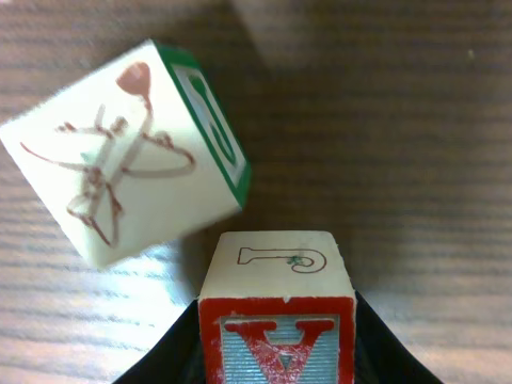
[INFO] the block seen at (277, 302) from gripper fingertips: 3 centimeters.
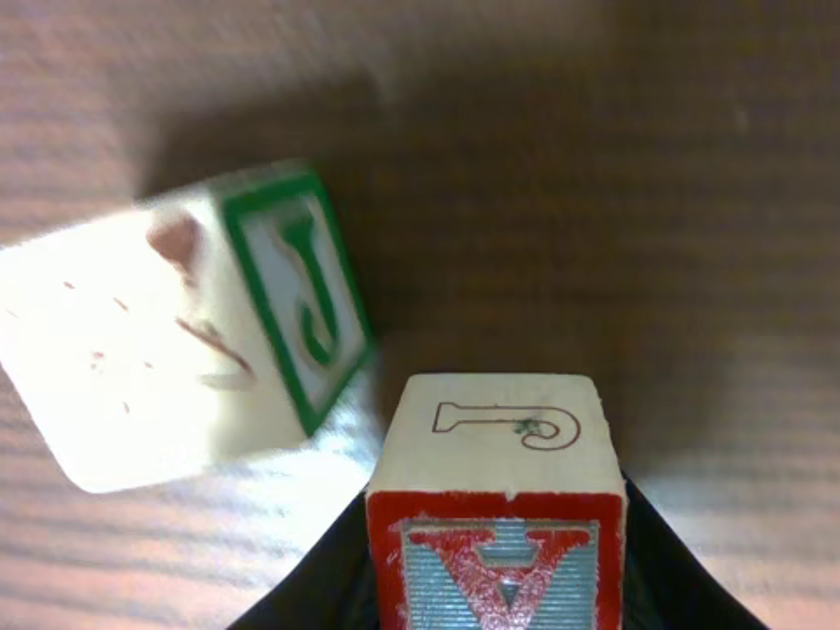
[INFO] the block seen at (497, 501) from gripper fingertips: 3 centimeters.
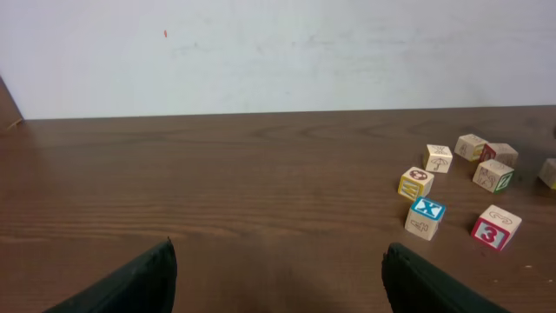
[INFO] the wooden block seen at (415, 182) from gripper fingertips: 30 centimeters.
